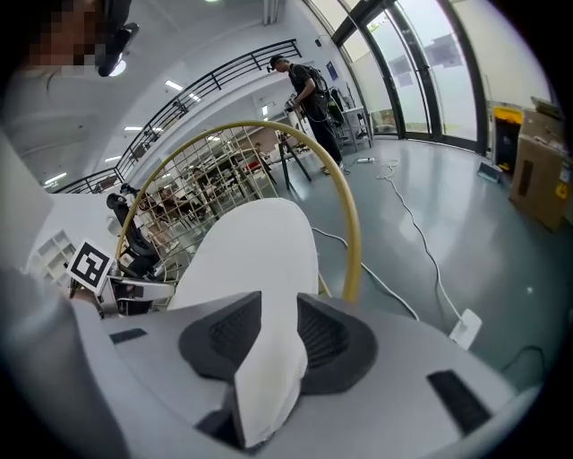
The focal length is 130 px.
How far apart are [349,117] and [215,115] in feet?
10.994

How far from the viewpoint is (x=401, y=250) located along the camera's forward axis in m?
0.514

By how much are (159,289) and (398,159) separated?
217.2cm

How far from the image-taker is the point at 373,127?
7.666 feet

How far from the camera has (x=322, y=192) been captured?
1.359 m

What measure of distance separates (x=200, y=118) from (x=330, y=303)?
14.503ft

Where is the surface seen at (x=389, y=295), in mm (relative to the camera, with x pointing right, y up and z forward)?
(422, -253, 405)

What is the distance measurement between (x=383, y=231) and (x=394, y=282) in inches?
12.51

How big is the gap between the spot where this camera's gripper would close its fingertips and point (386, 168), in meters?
1.722

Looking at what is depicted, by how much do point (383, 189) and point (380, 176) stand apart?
0.295 m

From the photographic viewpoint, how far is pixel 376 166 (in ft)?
4.215

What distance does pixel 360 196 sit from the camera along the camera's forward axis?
994 millimetres

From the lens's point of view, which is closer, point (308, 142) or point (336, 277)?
point (308, 142)

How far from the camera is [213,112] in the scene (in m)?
2.615

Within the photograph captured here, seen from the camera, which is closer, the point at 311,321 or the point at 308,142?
the point at 311,321

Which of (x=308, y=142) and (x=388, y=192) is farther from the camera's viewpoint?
(x=388, y=192)

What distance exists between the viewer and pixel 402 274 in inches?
17.18

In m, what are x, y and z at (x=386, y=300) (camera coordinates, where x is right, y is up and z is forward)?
(0.401, -0.269, 0.398)

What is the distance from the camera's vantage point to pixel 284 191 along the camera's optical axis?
1926 mm

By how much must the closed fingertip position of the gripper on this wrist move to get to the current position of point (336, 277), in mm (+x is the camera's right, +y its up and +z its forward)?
(269, -170, 479)

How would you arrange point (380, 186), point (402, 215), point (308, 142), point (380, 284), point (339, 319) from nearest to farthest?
point (339, 319) < point (308, 142) < point (380, 284) < point (402, 215) < point (380, 186)

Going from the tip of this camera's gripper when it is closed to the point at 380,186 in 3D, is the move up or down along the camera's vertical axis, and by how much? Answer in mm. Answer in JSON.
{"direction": "up", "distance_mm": 418}

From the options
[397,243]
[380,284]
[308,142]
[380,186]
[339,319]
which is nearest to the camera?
[339,319]

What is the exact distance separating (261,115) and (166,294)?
6.651 metres

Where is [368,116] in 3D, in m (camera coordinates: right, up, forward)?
(1.965, 2.527, 2.156)

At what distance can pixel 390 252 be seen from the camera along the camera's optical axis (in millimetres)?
540
